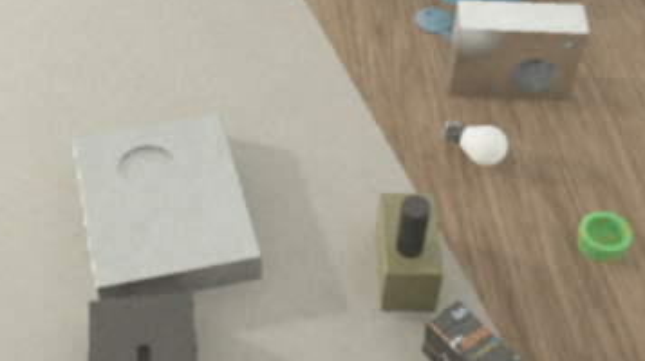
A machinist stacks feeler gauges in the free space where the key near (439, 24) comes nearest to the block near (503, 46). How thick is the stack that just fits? 22 millimetres
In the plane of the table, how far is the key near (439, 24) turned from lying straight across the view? 63 degrees
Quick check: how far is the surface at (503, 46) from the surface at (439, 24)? 95 millimetres
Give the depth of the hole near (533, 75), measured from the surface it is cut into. 27 millimetres
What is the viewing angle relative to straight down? 42 degrees
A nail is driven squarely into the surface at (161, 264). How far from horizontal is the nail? 89 degrees
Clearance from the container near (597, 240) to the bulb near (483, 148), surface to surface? 69 millimetres
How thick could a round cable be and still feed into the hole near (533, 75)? 32 millimetres
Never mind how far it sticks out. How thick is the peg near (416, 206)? 17 millimetres
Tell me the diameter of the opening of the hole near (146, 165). 36 millimetres
